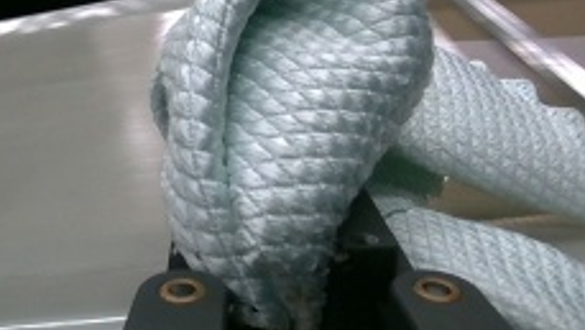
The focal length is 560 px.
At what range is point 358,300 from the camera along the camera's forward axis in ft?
0.256

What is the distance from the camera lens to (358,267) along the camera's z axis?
7.7cm

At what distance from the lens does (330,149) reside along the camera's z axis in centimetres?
8.4

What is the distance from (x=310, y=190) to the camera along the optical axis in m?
0.083

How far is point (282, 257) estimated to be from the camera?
0.081 metres
